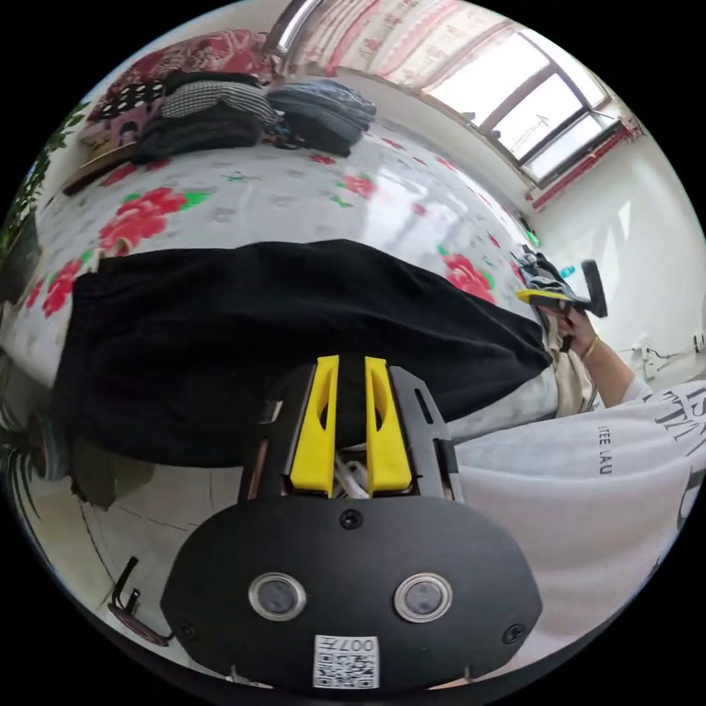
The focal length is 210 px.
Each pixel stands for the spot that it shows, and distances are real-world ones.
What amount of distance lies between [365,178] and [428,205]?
0.744 ft

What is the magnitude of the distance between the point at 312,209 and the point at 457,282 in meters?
0.360

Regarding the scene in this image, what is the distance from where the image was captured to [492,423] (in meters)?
0.362

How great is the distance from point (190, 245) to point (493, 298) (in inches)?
27.63

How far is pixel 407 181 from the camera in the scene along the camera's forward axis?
0.569 metres

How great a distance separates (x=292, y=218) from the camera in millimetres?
316

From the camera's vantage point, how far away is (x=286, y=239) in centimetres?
29.5

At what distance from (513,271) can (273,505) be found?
3.396 ft

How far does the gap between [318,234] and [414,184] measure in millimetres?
567

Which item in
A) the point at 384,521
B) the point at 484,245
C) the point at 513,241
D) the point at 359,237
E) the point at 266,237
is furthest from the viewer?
the point at 513,241

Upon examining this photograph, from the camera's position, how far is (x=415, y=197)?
1.745 feet

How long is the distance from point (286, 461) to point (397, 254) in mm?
419

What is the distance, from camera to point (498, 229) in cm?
84.1

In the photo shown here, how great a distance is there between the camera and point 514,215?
1476 mm

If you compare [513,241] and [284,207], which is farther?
[513,241]

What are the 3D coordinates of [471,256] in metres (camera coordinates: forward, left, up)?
(0.533, -0.359, 0.312)

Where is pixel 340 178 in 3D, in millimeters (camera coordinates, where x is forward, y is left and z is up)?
(422, 37, 471)

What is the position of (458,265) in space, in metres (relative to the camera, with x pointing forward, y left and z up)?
(0.473, -0.272, 0.244)

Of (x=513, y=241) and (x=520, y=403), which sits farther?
(x=513, y=241)

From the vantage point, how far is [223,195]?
10.79 inches

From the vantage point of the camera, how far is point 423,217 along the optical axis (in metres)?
0.497

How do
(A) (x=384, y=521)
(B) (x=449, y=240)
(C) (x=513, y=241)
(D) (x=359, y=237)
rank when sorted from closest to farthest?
(A) (x=384, y=521), (D) (x=359, y=237), (B) (x=449, y=240), (C) (x=513, y=241)
